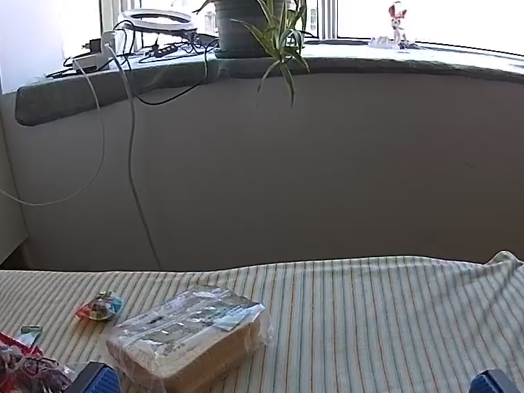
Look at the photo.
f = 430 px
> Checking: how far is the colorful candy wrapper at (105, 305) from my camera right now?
approx. 0.364 metres
